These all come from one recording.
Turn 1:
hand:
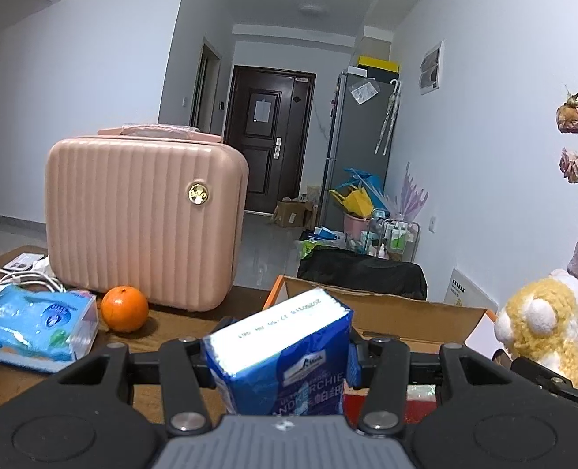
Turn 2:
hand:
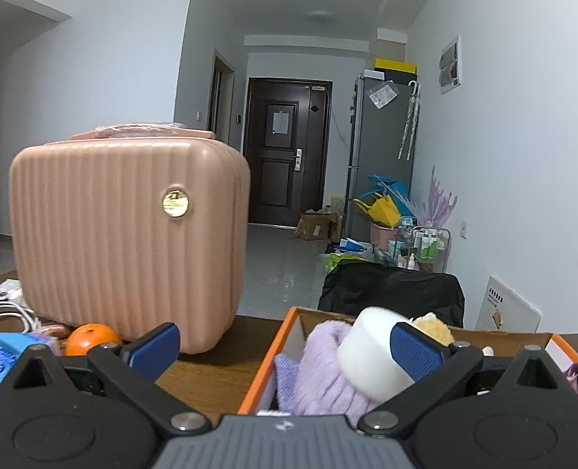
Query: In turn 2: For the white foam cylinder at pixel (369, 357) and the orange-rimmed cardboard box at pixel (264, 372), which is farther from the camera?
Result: orange-rimmed cardboard box
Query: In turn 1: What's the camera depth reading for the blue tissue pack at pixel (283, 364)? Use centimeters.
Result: 9.8
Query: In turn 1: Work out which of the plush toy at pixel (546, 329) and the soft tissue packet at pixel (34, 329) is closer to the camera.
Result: plush toy
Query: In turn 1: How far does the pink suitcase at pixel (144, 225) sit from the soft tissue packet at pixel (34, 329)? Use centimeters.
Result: 19.9
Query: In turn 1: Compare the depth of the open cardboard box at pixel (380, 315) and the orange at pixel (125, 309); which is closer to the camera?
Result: orange
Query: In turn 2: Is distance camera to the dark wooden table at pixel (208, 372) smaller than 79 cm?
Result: Yes
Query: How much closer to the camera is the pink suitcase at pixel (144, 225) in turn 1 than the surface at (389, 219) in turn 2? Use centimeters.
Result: 197.5
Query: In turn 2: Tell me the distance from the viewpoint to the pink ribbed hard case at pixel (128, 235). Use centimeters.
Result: 30.3
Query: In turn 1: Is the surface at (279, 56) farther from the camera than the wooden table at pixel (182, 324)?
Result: Yes
